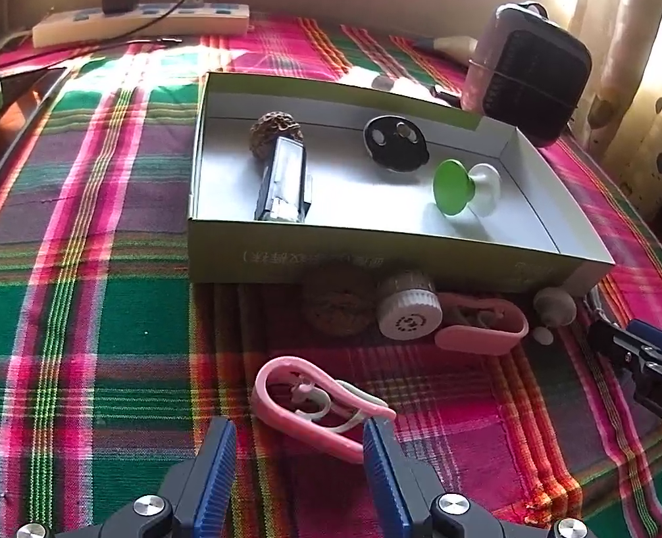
The pink clip near (312,406) has a depth from the camera of 13.2 cm.
The spot at (480,369) lies at a distance from the pink clip near (312,406) of about 8.5 cm.
Of the spot at (69,57) and the spot at (496,290), the camera is farther from the spot at (69,57).
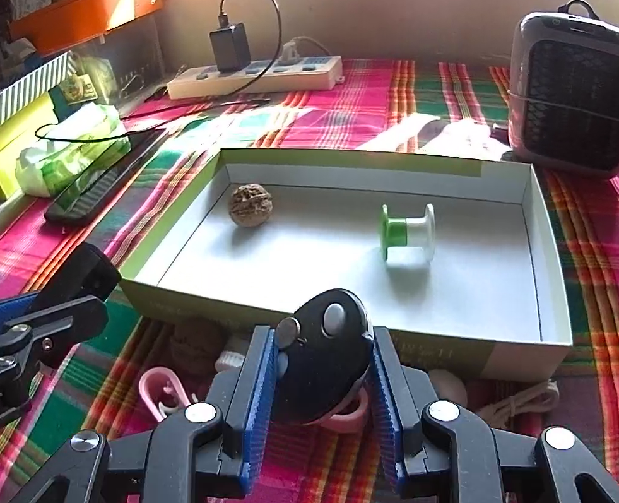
The open white box near (549,260) has a depth from the camera of 18.2 cm.
The open white box near (549,260) lies at a distance from the dark key fob near (327,354) of about 14.8 cm.
Of the dark key fob near (327,354) and the spot at (358,447), the camera is farther from the spot at (358,447).
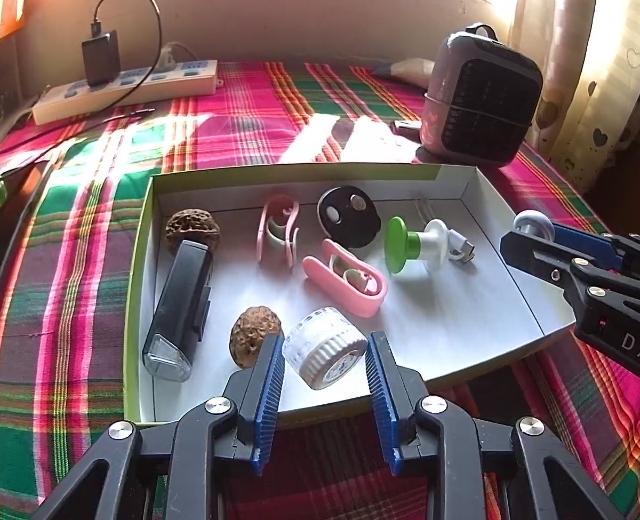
The black bike light near (179,310) has a depth from the camera of 13.3 cm.
The green-and-white spool near (413,244) lies at a distance from the grey knob near (533,223) of about 7.0 cm.
Of the spot at (372,105) and the green-and-white spool near (413,244), the camera is farther from the spot at (372,105).
